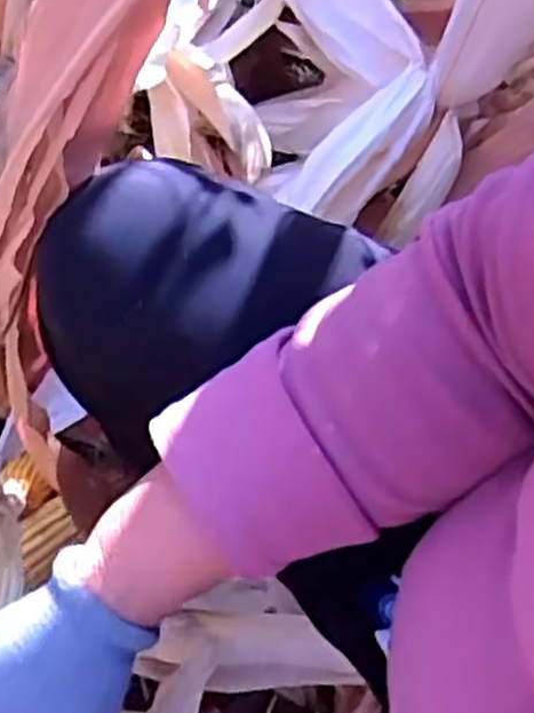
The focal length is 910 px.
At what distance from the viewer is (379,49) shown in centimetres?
72.8

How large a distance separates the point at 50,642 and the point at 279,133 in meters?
0.53

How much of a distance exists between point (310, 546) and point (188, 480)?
5.9cm

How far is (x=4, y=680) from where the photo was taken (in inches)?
14.65

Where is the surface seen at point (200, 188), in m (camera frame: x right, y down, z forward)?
(-0.033, -0.083, 0.443)

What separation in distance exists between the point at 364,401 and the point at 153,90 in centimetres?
48.4

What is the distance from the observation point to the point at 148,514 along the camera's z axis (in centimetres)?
38.7

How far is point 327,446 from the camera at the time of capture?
1.229 ft

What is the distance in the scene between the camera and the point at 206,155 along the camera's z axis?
0.77m

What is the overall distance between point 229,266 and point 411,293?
100 mm

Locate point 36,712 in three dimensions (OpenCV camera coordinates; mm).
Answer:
(-93, 141, 371)

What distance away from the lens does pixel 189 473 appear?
39.2 cm

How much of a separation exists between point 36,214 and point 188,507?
7.04 inches

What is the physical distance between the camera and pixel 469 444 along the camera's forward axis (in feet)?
1.25

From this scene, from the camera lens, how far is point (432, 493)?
395mm

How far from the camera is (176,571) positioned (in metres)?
0.39

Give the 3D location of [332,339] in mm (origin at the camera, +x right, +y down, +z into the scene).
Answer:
(26, -8, 385)

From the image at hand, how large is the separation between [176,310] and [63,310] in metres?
0.06
